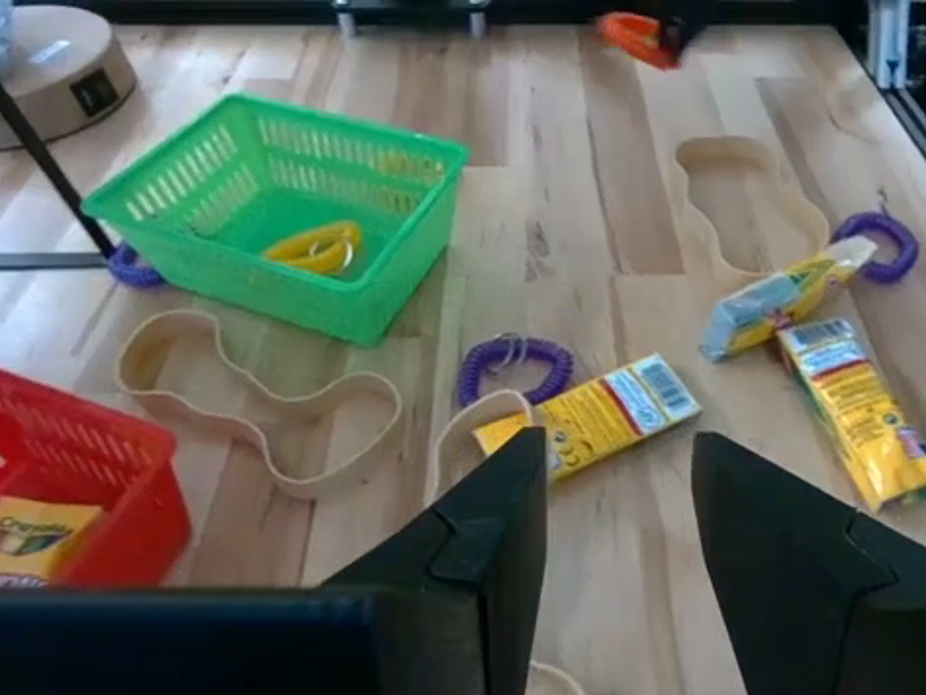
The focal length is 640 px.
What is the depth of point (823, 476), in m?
0.277
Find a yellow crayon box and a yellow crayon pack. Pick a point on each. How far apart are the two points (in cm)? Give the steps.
Yellow crayon box: pixel (32, 531), depth ≈ 23.3 cm
Yellow crayon pack: pixel (893, 466), depth ≈ 25.5 cm
Gap across the image ≈ 33.1 cm
Depth gap = 25.5 − 23.3 = 2.2 cm
Total distance = √(gap across the image² + depth gap²) = √(33.1² + 2.2²) = 33.2 cm
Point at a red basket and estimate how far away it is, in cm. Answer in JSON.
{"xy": [32, 443], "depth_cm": 25.5}
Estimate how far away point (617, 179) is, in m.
0.407
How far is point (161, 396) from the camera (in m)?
0.285
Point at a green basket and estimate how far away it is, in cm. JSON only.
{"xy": [271, 169], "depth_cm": 37.9}
